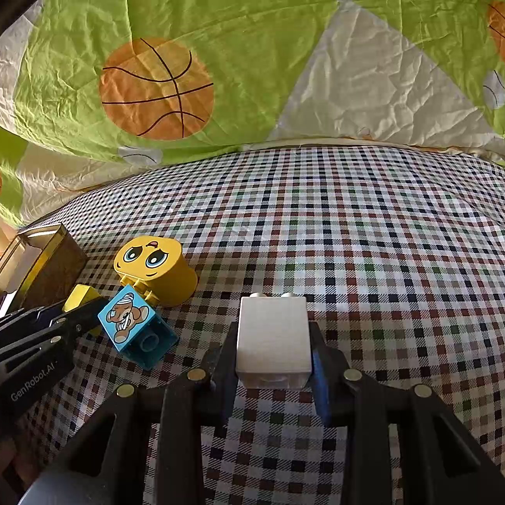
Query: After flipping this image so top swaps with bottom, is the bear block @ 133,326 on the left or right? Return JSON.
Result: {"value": "left"}
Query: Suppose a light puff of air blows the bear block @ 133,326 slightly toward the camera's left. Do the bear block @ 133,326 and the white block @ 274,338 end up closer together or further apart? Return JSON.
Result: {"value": "further apart"}
